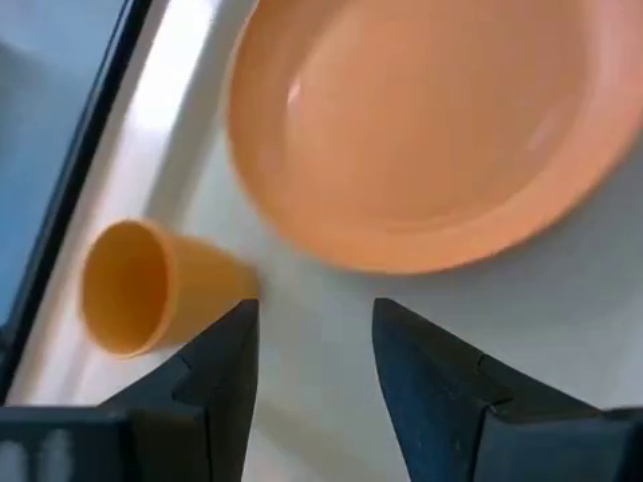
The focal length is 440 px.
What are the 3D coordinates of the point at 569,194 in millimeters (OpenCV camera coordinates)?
(117, -22, 217)

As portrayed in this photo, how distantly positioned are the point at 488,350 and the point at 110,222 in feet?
1.117

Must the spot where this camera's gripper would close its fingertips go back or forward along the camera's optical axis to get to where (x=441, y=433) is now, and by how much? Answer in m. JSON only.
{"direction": "back", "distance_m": 0.037}

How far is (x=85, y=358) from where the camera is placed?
387mm

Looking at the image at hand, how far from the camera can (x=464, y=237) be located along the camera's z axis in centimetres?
24.4

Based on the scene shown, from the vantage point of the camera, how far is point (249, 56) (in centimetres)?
32.4

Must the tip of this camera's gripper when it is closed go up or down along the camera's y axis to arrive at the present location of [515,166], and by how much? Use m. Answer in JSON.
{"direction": "up", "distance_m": 0.061}

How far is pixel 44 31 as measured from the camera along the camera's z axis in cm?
211.9

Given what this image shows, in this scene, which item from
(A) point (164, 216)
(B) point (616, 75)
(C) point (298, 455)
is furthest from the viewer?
(A) point (164, 216)

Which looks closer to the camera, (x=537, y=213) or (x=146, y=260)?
(x=537, y=213)

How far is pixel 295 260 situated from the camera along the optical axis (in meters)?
0.307

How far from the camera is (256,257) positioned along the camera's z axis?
0.321 metres

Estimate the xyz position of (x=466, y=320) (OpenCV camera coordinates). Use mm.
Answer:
(82, 46, 255)

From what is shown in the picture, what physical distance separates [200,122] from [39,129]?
2147 mm

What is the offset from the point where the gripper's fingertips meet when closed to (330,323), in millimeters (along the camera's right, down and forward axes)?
(5, 34, 179)

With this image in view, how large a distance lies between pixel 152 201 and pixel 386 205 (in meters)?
0.200

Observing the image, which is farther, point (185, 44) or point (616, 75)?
point (185, 44)

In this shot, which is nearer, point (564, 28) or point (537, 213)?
point (537, 213)

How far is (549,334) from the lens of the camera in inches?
9.37

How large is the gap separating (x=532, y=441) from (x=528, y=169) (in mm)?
220

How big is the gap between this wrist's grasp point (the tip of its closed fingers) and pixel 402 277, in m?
0.172

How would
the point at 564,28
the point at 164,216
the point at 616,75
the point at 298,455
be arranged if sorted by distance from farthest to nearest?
the point at 164,216
the point at 298,455
the point at 564,28
the point at 616,75

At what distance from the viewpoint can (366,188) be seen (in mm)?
288

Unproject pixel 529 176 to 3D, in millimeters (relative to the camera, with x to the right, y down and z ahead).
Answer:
(111, -35, 243)

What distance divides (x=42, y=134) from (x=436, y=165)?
7.531 ft

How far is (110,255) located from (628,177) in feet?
0.962

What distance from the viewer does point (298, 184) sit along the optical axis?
306 mm
